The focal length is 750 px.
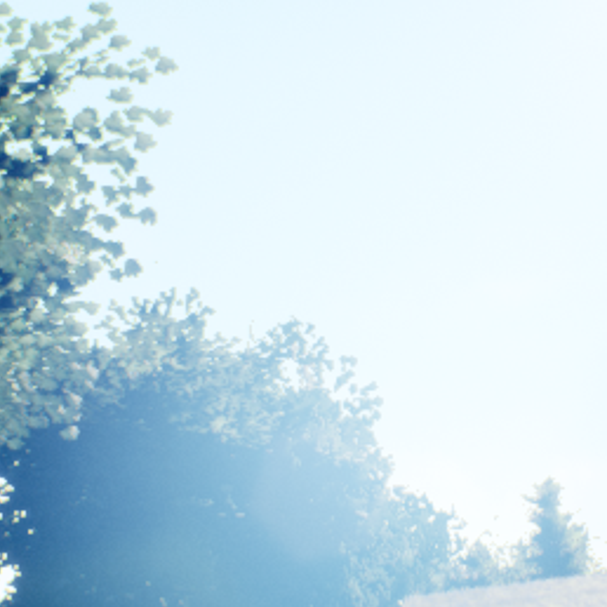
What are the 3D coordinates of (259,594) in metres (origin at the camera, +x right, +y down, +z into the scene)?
(-2.15, 16.26, 41.72)

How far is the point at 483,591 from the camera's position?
83.1 feet

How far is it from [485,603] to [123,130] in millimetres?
18634

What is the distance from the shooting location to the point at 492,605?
2343 cm

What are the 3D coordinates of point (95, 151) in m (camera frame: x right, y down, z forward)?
(-3.37, -2.50, 13.88)

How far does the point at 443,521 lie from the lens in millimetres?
42840

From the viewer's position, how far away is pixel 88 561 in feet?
123

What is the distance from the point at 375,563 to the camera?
36.3 meters

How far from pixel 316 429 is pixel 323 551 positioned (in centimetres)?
606

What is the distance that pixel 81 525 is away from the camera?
42374mm

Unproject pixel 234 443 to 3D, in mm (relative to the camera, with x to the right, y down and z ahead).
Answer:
(-2751, 6236, 33449)

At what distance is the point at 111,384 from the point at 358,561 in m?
14.9

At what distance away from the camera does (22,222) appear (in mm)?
14532

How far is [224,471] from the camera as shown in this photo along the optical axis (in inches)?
1358

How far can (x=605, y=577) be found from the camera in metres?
24.5
